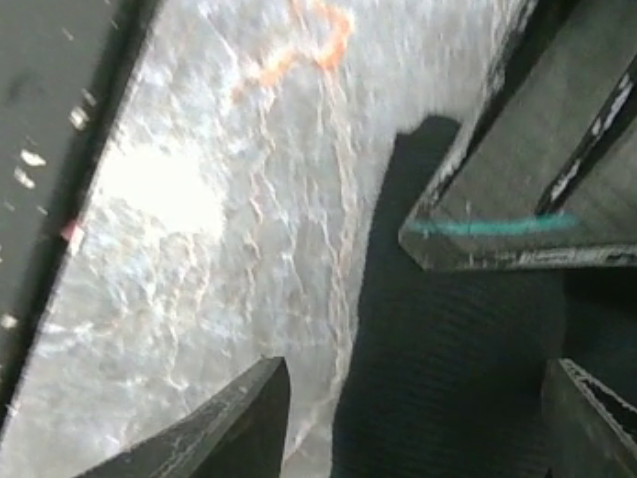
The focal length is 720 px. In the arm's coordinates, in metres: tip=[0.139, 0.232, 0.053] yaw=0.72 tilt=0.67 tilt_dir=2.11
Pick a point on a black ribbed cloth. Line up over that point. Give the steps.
Black ribbed cloth: at (441, 467)
Going straight down, the gripper lands at: (406, 357)
Error right in the image ≈ 0.007 m
Error up in the image ≈ -0.024 m
Image right, in the arm's axes = (cos(yaw), sin(yaw)) = (cos(0.72), sin(0.72)) = (0.752, 0.659)
Image up, in the arm's axes = (-sin(yaw), cos(yaw)) = (-0.659, 0.752)
Move = error right × image right + error up × image up = 0.007 × (0.752, 0.659) + (-0.024) × (-0.659, 0.752) = (0.021, -0.013) m
Goal = tip + move = (0.139, 0.232) + (0.021, -0.013) = (0.160, 0.219) m
Length of the move = √(0.021² + (-0.013)²) = 0.025 m
Lined up before the move (within 0.02 m)? 0.025 ≥ 0.02, so no
